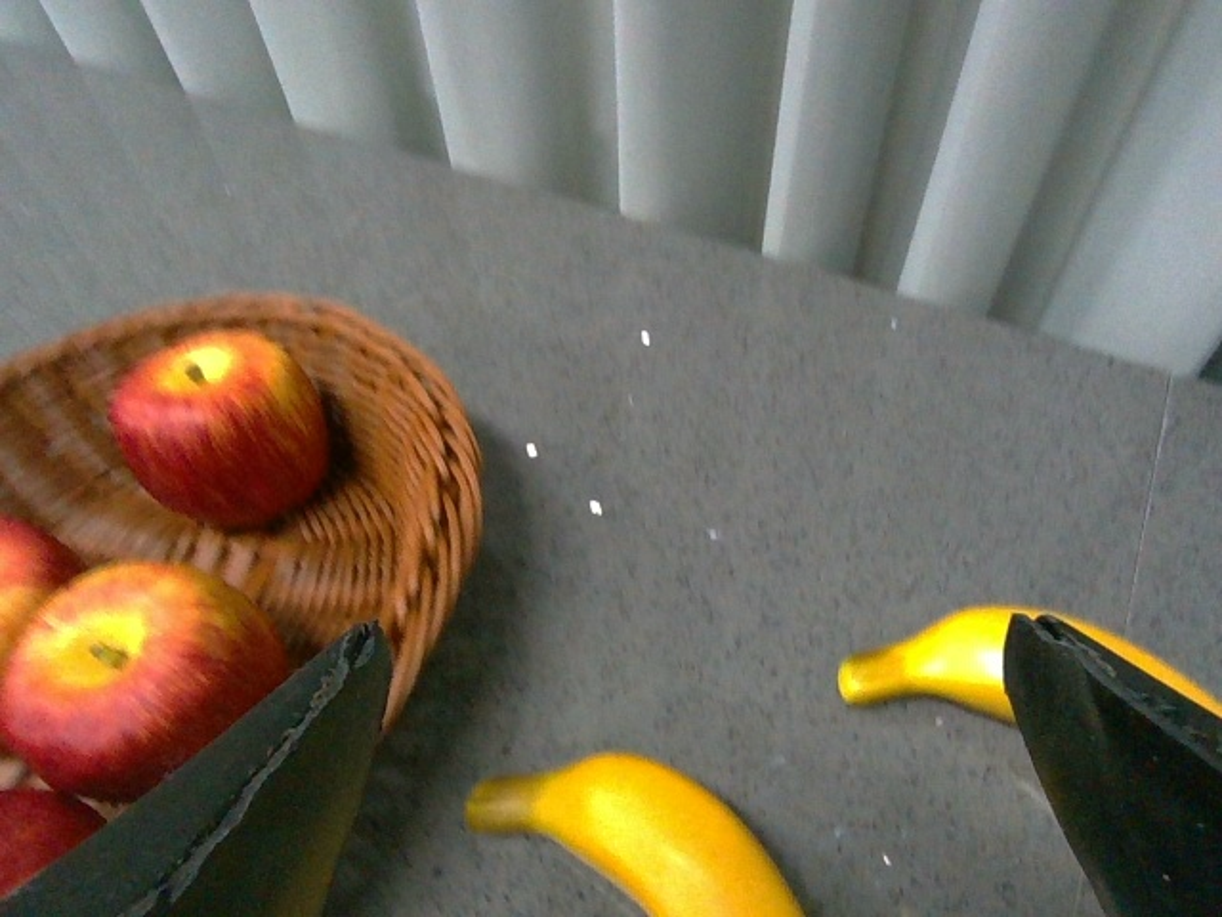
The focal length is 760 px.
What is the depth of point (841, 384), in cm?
37.4
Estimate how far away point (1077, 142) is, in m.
0.359
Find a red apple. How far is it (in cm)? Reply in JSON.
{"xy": [218, 421], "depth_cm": 27.1}
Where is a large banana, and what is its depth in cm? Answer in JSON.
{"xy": [638, 820], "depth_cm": 21.5}
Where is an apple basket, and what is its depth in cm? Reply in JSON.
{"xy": [384, 543], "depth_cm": 30.6}
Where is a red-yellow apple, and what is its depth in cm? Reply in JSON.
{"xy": [44, 822], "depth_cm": 19.3}
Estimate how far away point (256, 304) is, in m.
0.330
